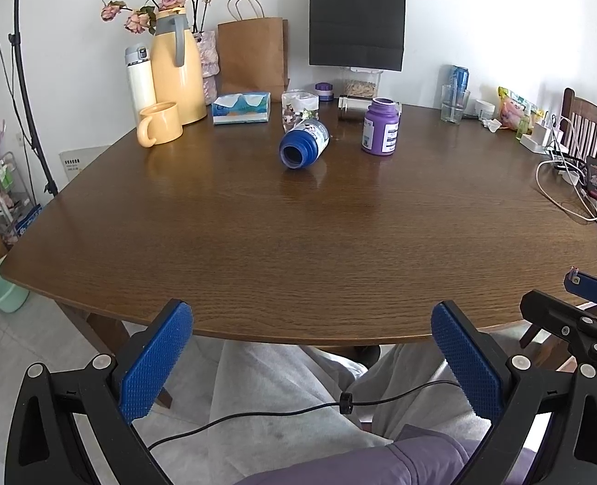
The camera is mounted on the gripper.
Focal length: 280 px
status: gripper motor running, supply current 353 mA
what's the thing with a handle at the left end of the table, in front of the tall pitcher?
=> a yellow mug
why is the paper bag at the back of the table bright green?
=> the paper bag is actually brown, not green.
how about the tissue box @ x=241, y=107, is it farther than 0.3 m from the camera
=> yep
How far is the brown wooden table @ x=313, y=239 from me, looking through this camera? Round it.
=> 0.32 m
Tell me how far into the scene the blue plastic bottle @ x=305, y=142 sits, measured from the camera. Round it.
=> 0.40 m
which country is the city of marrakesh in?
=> marrakesh is in morocco.
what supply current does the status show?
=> the status shows a supply current of 353 mA.
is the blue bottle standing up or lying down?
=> the blue bottle is lying on its side.
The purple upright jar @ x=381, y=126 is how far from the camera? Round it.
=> 0.45 m
